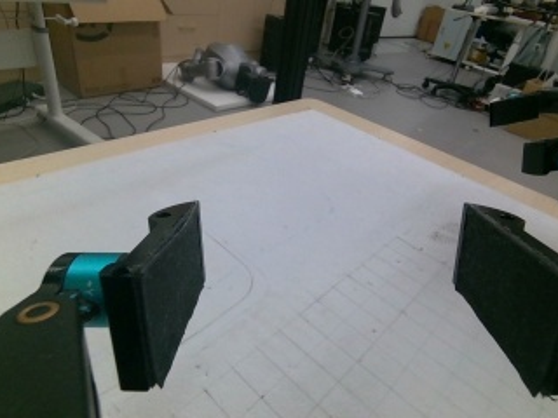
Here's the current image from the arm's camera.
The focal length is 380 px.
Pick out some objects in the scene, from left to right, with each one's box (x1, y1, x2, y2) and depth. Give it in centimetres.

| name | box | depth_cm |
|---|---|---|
| cardboard box | [45, 0, 166, 98] | 211.3 |
| cardboard box | [160, 14, 220, 63] | 272.7 |
| cardboard box | [218, 0, 265, 51] | 306.1 |
| black computer tower | [260, 14, 284, 71] | 310.2 |
| black computer tower | [328, 3, 387, 61] | 362.1 |
| cardboard box | [417, 5, 445, 44] | 449.1 |

